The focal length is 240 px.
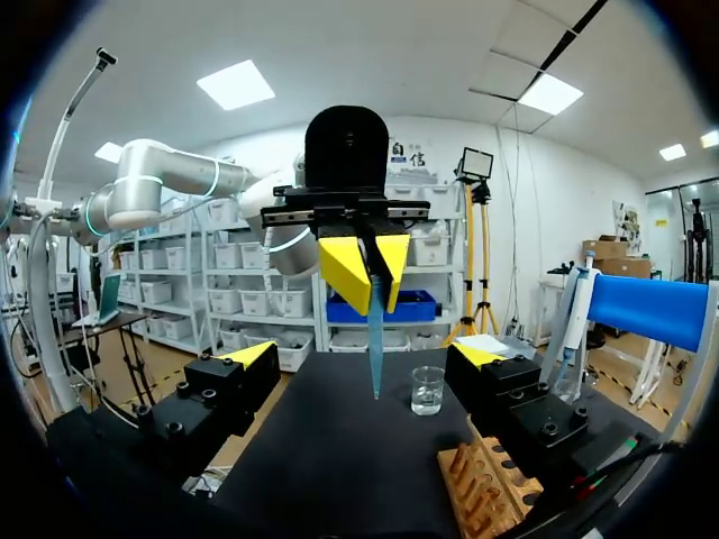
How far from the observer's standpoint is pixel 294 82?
1.656 metres

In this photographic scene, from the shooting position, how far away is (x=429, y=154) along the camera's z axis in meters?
2.314

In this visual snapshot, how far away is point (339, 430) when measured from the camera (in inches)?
13.35

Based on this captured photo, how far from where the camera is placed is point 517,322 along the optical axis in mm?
2221

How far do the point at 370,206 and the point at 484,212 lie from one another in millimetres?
2049

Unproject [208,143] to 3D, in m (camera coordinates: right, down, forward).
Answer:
(-2.142, -1.633, 2.432)

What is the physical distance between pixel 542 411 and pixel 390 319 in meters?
1.770

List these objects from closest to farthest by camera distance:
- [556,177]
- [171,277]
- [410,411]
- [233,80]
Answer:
[410,411]
[233,80]
[556,177]
[171,277]

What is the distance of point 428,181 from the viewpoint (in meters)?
2.315

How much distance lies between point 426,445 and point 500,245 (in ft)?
8.135

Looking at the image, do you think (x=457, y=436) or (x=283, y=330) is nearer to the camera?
(x=457, y=436)

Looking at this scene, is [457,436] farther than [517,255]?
No

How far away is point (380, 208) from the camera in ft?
0.594

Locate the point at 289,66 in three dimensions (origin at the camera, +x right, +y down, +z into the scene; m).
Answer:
(-0.637, -1.655, 1.423)

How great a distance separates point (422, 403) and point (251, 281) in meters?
2.403

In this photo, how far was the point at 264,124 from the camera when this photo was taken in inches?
90.41

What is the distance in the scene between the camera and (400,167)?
7.643 feet
